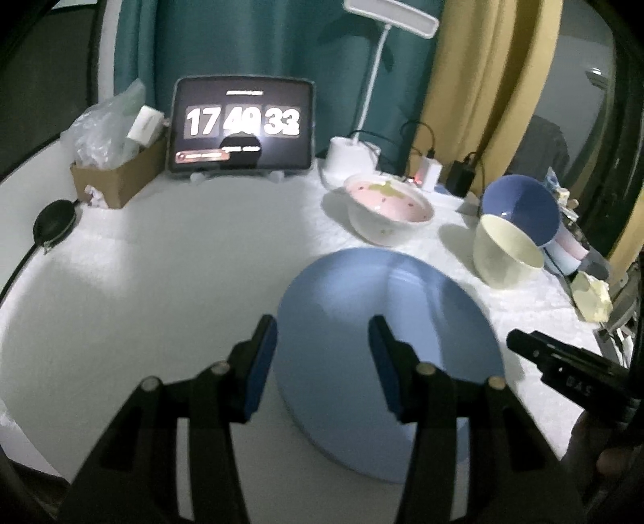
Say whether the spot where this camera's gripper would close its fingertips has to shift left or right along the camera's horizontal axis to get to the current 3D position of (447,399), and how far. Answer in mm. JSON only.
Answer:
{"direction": "right", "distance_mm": 39}

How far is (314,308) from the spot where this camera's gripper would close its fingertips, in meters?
0.053

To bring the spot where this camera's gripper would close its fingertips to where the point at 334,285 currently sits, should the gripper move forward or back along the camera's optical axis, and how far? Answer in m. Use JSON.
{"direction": "forward", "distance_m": 0.073}

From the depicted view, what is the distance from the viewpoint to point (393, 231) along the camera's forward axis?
10.37 inches

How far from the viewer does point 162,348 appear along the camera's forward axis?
155mm

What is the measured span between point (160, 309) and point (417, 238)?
324 mm

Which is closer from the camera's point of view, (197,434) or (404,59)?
(197,434)

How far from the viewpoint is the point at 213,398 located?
61 mm

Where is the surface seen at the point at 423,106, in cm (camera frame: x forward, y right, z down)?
(40.4, 21.1, -31.4)

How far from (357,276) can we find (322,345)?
7.4 centimetres

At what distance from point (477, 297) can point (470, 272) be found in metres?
0.047

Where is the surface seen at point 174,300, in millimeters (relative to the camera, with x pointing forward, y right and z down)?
(189, -128, 36)

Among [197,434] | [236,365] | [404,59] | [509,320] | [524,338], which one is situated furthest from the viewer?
[404,59]

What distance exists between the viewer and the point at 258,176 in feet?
1.258

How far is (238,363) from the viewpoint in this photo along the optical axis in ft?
0.264

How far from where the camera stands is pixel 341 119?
401 millimetres

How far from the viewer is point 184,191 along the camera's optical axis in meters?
0.318

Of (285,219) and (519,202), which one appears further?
(519,202)

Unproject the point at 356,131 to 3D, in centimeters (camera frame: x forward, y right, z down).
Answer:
(38.7, 6.3, -22.3)

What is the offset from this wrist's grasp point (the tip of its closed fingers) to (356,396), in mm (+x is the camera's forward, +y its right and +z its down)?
(20, 25, 59)

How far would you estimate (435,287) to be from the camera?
8.78 inches

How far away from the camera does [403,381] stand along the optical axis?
7.3cm

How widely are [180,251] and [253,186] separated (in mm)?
168

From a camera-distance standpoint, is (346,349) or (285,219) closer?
(346,349)

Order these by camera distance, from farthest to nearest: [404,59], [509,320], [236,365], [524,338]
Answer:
[404,59]
[509,320]
[524,338]
[236,365]

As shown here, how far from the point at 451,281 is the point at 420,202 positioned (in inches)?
5.43

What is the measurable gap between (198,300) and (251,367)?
0.143 m
